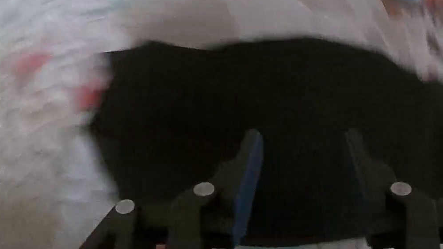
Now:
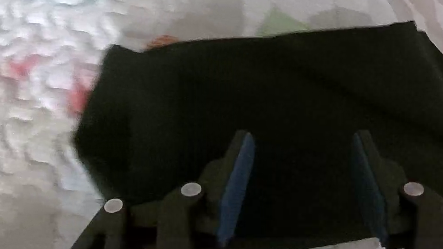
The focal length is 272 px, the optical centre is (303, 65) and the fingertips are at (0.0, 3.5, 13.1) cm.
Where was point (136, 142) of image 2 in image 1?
[143, 139]
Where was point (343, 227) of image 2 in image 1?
[333, 226]
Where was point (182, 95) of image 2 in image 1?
[185, 98]
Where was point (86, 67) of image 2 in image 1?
[95, 68]
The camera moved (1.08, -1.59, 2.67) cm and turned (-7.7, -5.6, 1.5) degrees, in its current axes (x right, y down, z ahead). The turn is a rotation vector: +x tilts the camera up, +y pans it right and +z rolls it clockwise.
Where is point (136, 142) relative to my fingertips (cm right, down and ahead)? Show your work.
Match in image 1: (143, 139)
Lens distortion: too large to triangulate
Depth ~ 12.7 cm
Right of the camera ~ -9.3 cm
Down from the camera ~ 4.3 cm
Offset = (right, down, depth) - fingertips = (-9.3, 4.3, 12.7) - (0.0, 3.5, 13.1) = (-9.3, 0.8, -0.4) cm
Between the fingers? no
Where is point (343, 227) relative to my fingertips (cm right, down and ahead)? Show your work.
Match in image 1: (333, 226)
Lens distortion: large, but it has little effect on this depth
Without the rotation = (333, 226) rotated by (7.7, 5.6, -1.5) degrees = (361, 181)
Shift in y = 181 - 227 = -46 px
Pixels from centre = 181 - 65 = 116 px
Depth = (focal length * move down - pixels from centre * move ahead) / shift = (272 * (-1.59) - 116 * 2.67) / (-46) = (-432.48 - 309.72) / (-46) = -742.2 / (-46) = 16.1 cm
Right of the camera ~ 2.7 cm
Down from the camera ~ 11.1 cm
Offset = (right, down, depth) - fingertips = (2.7, 11.1, 16.1) - (0.0, 3.5, 13.1) = (2.7, 7.6, 3.0) cm
Between the fingers? no
